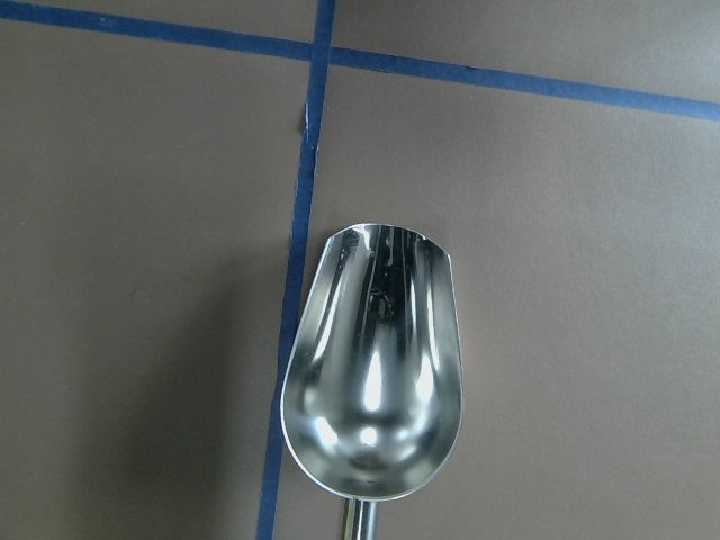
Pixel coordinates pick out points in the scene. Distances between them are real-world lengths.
Based on this photo, what's the distance between the spot at x=14, y=212 and the spot at x=674, y=344? About 16.1 inches.
How much distance separates the camera from the metal scoop? About 11.6 inches.
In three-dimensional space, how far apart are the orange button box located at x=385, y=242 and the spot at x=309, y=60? I don't see an orange button box.
Quick one: depth of the spot at x=41, y=390? About 12.1 inches.
